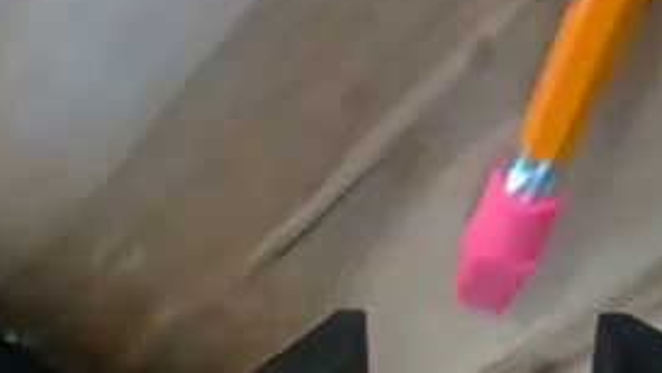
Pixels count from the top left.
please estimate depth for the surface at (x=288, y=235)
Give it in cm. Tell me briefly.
The camera sees the surface at (x=288, y=235) at a depth of 13.6 centimetres.
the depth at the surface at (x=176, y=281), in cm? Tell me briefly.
The range from the camera to the surface at (x=176, y=281) is 14.9 centimetres.
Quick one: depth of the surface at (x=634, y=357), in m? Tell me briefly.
From where the picture was taken, the surface at (x=634, y=357) is about 0.085 metres away.
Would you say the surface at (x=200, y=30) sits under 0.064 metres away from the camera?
no
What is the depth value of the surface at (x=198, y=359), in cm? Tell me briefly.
Along the camera's viewing axis, the surface at (x=198, y=359) is 16.0 centimetres out.
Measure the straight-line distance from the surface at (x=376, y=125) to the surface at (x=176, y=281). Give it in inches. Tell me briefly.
The straight-line distance between the surface at (x=376, y=125) and the surface at (x=176, y=281) is 2.1 inches.
